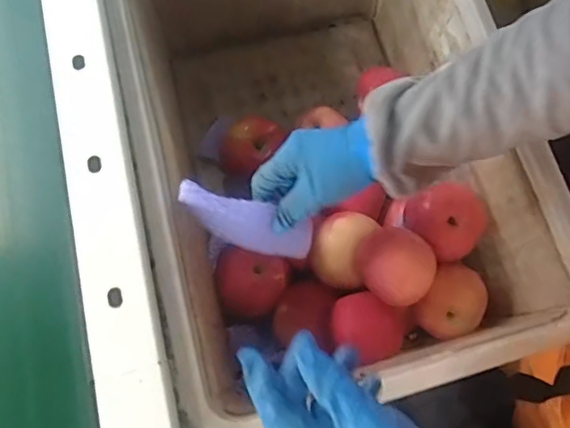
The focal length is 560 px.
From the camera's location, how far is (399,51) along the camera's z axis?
0.749m

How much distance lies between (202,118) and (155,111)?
0.275 meters

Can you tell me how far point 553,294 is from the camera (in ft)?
1.708

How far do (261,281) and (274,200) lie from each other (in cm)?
19.6

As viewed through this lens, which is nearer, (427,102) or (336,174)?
(427,102)

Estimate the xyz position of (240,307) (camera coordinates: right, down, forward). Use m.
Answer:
(-0.050, 0.109, 0.668)

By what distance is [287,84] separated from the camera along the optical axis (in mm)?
814

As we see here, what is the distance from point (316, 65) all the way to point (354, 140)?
15.72 inches

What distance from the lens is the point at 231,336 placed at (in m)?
0.682

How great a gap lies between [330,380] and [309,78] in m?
0.546

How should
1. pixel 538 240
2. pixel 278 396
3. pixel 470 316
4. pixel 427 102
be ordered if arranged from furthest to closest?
pixel 470 316 > pixel 538 240 > pixel 427 102 > pixel 278 396

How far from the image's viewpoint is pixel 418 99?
17.06 inches

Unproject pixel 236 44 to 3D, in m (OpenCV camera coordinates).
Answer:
(-0.070, -0.250, 0.806)

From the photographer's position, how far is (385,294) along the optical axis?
565 mm

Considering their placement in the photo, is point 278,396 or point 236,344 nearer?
point 278,396

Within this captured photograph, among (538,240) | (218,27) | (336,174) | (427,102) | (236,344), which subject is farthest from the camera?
(218,27)

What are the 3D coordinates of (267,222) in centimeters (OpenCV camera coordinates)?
(-1.5, 0.7, 50.2)

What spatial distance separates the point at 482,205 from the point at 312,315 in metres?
0.225

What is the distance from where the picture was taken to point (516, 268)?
582 millimetres

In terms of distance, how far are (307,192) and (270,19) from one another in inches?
16.56

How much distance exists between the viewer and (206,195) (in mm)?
481

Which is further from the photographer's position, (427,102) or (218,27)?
(218,27)

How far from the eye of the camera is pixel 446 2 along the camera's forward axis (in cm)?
57.8
